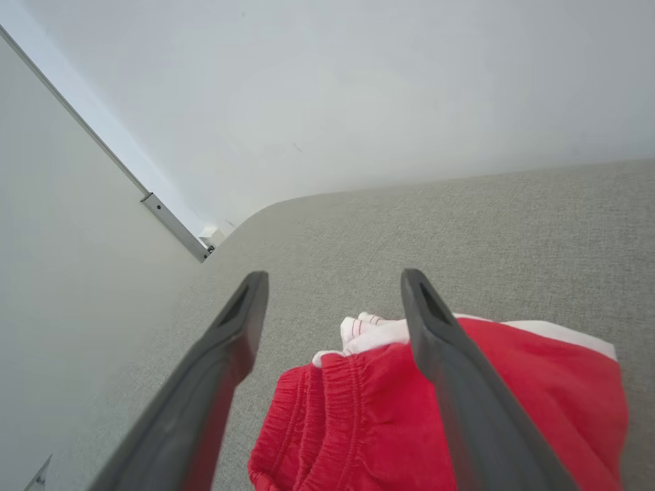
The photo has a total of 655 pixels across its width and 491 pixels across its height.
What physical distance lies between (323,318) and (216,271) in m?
0.24

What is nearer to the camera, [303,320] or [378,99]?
[303,320]

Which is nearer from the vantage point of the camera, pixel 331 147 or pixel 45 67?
pixel 331 147

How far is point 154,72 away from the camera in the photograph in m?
0.64

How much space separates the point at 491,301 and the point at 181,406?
0.607ft

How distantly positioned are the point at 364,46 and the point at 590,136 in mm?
279

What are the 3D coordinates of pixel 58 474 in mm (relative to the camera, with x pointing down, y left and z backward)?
(221, 261, -306)

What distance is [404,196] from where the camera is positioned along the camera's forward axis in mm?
372

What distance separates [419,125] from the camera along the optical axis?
44.3 centimetres

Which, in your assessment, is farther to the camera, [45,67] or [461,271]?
[45,67]

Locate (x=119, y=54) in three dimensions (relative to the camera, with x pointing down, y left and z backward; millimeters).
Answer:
(-354, 386, -654)

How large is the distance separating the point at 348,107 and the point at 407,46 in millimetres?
113

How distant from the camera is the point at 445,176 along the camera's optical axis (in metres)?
0.47

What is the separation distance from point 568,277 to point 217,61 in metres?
0.57

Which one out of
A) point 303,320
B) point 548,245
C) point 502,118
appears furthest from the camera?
point 502,118

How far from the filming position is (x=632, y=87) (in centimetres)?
30.6

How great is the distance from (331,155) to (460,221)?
1.025ft

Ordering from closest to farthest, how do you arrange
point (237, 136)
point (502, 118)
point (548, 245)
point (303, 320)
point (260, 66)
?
point (548, 245) → point (303, 320) → point (502, 118) → point (260, 66) → point (237, 136)

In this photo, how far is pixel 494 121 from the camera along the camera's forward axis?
0.39m

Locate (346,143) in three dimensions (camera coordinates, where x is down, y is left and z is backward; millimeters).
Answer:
(-154, -30, -520)

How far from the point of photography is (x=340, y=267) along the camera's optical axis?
30.3 cm

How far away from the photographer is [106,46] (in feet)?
2.15

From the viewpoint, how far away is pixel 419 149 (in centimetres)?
46.5
